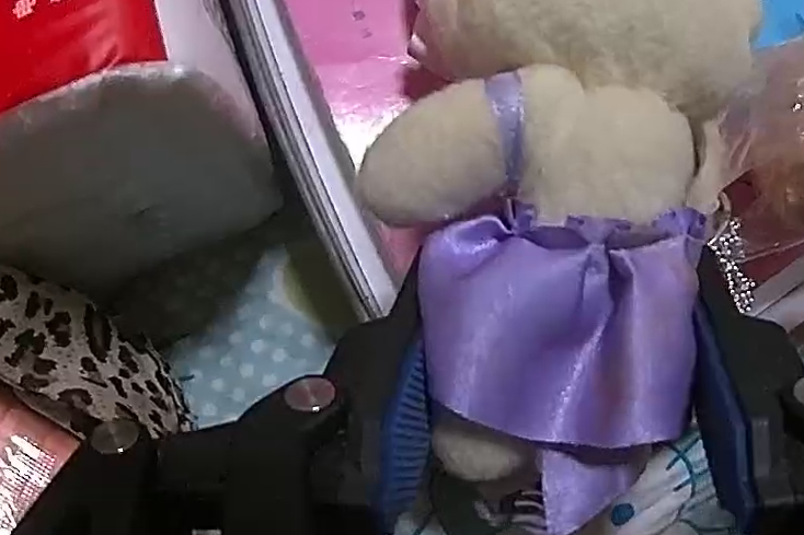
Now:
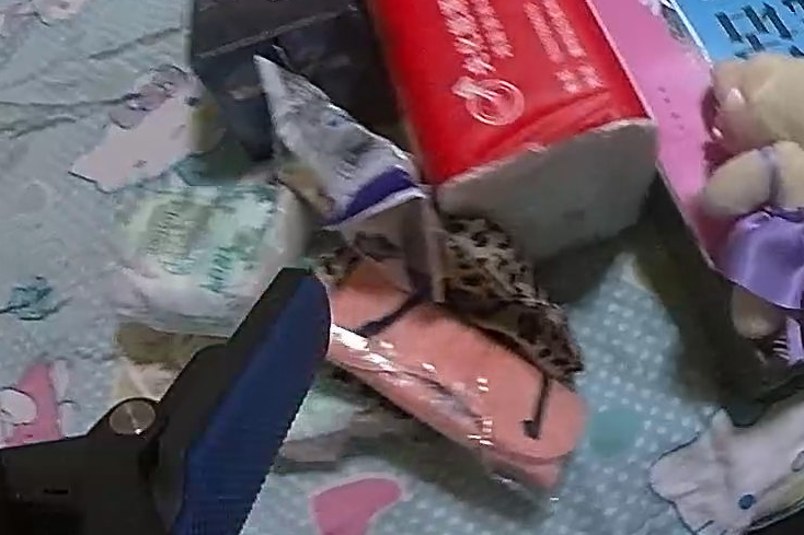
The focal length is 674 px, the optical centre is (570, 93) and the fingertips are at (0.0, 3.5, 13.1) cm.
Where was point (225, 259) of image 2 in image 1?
out of view
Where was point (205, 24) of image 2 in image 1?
out of view
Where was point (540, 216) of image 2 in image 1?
[61, 232]
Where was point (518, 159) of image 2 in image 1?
out of view
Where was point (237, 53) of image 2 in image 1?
out of view
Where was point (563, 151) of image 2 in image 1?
[4, 141]
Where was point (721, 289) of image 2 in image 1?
[403, 366]
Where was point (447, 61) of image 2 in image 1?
out of view
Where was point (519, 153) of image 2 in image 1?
out of view
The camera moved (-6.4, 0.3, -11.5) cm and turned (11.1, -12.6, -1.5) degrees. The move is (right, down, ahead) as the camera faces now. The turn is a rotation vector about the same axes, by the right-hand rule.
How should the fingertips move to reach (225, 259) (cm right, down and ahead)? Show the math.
Match in image 1: out of view, so can't triangulate
Depth by eye ≈ 20.3 cm
Right of the camera ≈ -11.7 cm
Down from the camera ≈ 5.6 cm
Offset = (right, down, depth) - fingertips = (-11.7, 5.6, 20.3) - (0.0, 3.5, 13.1) = (-11.7, 2.1, 7.2) cm
Is that point where the fingertips would close? no
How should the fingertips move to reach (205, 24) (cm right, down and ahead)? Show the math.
Match in image 1: out of view, so can't triangulate
Depth by eye ≈ 25.0 cm
Right of the camera ≈ -15.2 cm
Down from the camera ≈ -2.9 cm
Offset = (right, down, depth) - fingertips = (-15.2, -2.9, 25.0) - (0.0, 3.5, 13.1) = (-15.2, -6.4, 11.9) cm
Is that point where the fingertips would close? no
